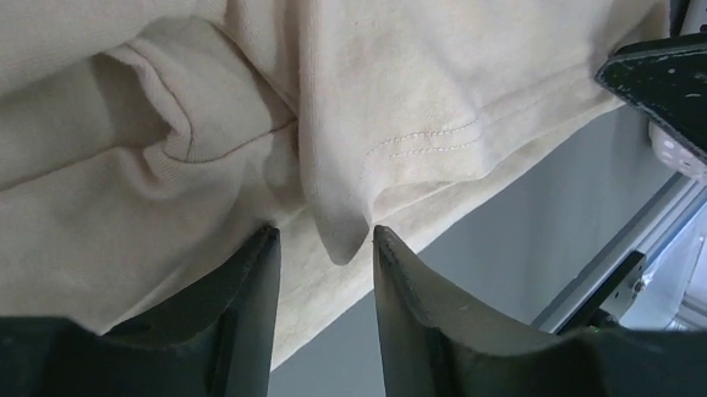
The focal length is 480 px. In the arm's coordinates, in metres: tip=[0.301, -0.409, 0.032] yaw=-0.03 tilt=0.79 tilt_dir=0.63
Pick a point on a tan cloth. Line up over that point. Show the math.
Tan cloth: at (415, 29)
Spot straight below the gripper: (324, 238)
Gap right in the picture ≈ 0.034 m
Gap up in the picture ≈ 0.060 m
Picture right, in the arm's axes = (cos(yaw), sin(yaw)) = (cos(-0.03), sin(-0.03)) = (1.000, -0.030)
Picture up, in the arm's axes = (-sin(yaw), cos(yaw)) = (0.030, 1.000)
Move = gap right · picture right + gap up · picture up = 0.034 · (1.000, -0.030) + 0.060 · (0.030, 1.000) = (0.036, 0.059) m
New position = tip + move = (0.301, -0.409) + (0.036, 0.059) = (0.337, -0.350) m
Length of the move = √(0.036² + 0.059²) = 0.069 m
Already lined up (within 0.02 m)? 0.069 ≥ 0.02, so no
